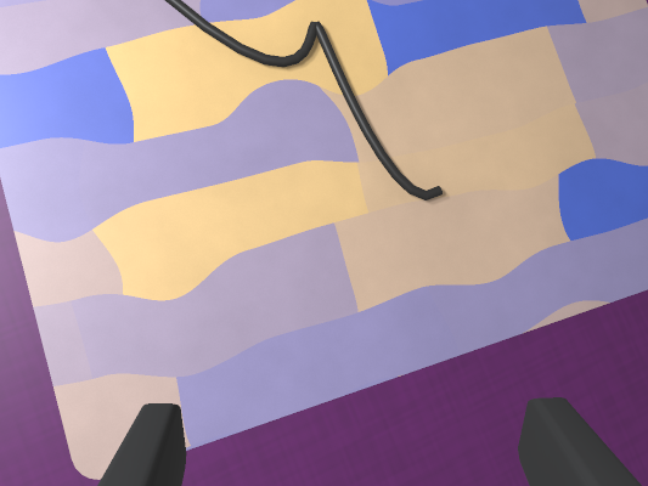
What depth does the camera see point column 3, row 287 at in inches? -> 12.9in
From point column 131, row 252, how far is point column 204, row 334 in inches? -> 2.6in
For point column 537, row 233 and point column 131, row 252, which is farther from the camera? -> Point column 537, row 233
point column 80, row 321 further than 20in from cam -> Nope
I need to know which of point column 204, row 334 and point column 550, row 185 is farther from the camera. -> Point column 550, row 185
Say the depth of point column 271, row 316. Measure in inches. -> 14.0in
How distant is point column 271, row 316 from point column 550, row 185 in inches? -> 8.5in
